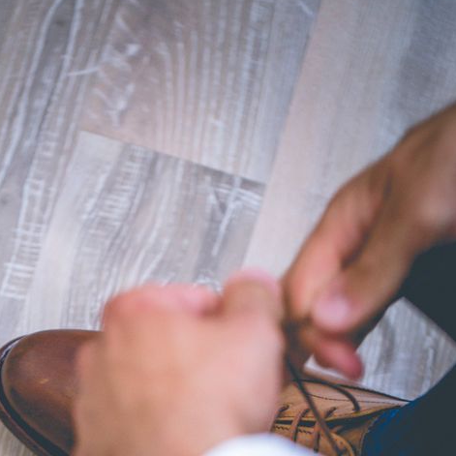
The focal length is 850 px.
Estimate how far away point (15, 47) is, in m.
0.618
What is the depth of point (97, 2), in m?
0.625
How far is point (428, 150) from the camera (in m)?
0.363
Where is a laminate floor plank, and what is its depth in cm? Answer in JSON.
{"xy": [136, 228], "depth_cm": 59.9}
